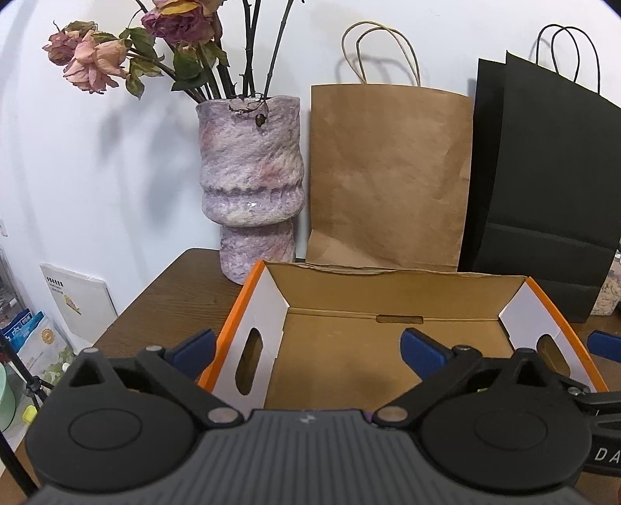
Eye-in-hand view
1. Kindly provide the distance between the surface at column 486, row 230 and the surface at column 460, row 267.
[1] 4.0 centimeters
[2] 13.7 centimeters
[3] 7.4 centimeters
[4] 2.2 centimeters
3
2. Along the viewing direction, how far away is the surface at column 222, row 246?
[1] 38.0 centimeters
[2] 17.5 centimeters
1
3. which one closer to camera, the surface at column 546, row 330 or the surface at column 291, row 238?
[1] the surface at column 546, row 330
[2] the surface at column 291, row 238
1
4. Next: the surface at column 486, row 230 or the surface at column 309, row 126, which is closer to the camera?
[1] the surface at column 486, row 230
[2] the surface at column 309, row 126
1
